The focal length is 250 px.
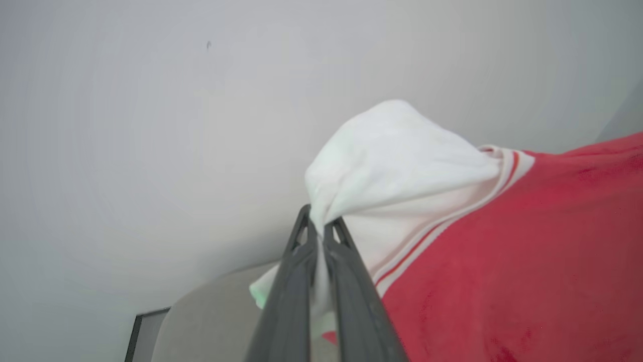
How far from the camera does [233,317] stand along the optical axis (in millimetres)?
396

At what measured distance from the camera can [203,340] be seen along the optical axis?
379mm

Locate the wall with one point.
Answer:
[150,126]
